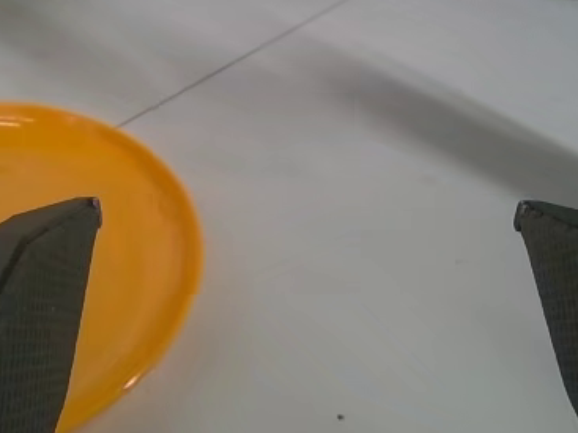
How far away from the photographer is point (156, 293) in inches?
10.80

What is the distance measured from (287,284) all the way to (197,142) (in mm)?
112

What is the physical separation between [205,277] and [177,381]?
0.06 m

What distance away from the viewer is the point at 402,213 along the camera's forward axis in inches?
13.86

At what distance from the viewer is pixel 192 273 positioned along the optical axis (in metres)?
0.27

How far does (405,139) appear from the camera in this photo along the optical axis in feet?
1.33

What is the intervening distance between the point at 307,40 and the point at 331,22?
42mm

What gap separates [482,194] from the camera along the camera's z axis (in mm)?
378

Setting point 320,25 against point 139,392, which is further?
point 320,25

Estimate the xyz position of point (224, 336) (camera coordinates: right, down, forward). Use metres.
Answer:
(-0.028, 0.052, 0.273)

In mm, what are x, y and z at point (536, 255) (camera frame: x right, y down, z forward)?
(39, 6, 101)

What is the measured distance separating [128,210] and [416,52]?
29.6 centimetres

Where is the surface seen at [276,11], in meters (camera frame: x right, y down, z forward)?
(-0.010, -0.171, 0.507)

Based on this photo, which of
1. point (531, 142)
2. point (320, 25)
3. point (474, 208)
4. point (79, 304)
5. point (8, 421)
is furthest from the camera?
point (320, 25)

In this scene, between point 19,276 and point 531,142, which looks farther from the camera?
point 531,142

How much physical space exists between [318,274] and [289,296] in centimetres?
2.2

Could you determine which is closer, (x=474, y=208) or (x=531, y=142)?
(x=474, y=208)

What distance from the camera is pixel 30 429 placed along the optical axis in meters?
0.07

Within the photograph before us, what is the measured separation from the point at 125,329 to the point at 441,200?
0.20 metres

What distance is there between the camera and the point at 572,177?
1.342 feet

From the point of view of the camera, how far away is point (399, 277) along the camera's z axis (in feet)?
1.04

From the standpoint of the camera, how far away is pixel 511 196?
383 millimetres

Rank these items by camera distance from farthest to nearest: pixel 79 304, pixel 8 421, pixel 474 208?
pixel 474 208 > pixel 79 304 > pixel 8 421
